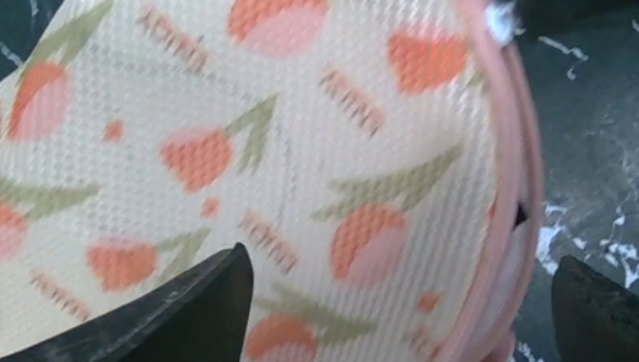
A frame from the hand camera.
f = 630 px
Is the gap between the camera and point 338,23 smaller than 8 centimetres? No
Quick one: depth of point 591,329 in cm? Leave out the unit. 10.7
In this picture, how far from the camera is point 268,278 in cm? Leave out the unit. 18.4
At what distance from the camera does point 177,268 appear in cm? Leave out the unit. 19.6
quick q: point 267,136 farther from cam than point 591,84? No
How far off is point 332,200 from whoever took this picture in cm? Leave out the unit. 17.3
